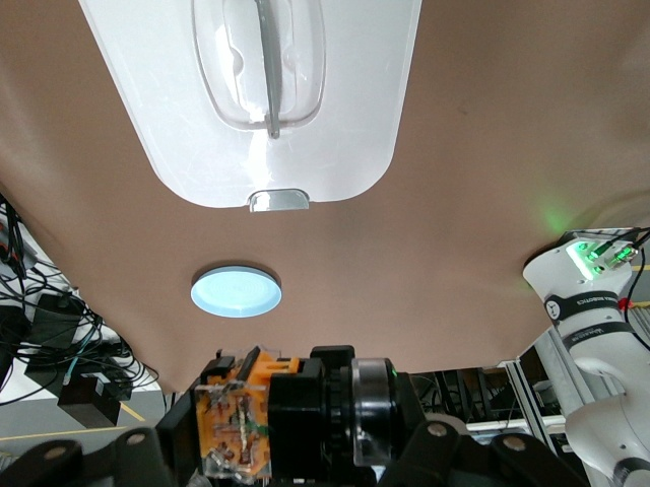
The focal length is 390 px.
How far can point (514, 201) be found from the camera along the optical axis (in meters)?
0.698

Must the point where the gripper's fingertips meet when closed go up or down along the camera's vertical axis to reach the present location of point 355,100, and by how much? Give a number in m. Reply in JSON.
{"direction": "up", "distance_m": 0.185}

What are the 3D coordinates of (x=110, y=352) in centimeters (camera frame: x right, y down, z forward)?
(-55.3, 27.4, 99.3)

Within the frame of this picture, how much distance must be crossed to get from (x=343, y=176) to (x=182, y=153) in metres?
0.158

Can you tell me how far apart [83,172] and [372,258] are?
20.34 inches

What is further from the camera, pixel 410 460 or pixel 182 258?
pixel 182 258

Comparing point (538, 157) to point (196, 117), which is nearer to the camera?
point (196, 117)

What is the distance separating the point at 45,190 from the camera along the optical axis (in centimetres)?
57.6

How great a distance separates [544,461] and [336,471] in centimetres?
6.4

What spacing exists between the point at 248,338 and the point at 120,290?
35.4 centimetres

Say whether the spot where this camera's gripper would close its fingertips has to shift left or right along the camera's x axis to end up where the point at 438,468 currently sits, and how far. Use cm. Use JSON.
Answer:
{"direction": "right", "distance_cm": 3.7}

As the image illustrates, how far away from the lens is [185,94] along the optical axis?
0.323 meters

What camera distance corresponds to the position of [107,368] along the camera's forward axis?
1044 millimetres

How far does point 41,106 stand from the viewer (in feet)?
1.557

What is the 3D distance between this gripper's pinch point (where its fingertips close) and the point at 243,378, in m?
0.042

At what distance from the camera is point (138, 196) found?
605mm

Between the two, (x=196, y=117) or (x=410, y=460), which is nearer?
(x=410, y=460)

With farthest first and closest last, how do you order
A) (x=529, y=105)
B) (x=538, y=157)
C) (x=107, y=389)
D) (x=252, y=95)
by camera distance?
(x=107, y=389)
(x=538, y=157)
(x=529, y=105)
(x=252, y=95)

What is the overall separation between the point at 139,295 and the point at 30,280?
200 mm

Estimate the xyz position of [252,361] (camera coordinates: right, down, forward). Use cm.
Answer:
(-2.6, 4.1, 13.8)

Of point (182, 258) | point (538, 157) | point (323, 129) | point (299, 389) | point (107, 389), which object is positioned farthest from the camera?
point (107, 389)

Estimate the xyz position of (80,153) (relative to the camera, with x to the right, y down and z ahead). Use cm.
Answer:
(-33.8, -12.5, 53.4)

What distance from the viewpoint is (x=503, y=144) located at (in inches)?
23.35

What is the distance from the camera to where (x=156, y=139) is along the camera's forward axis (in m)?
0.352

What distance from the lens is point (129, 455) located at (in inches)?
4.02

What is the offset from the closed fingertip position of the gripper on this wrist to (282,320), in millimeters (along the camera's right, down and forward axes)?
(-98, 125, 806)

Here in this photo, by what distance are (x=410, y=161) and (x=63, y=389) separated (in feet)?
3.407
